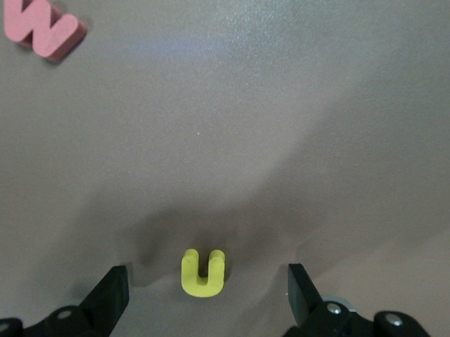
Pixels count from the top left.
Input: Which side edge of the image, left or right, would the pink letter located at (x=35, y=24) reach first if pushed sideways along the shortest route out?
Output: left
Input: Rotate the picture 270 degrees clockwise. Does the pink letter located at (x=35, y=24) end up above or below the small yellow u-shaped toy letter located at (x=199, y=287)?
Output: below
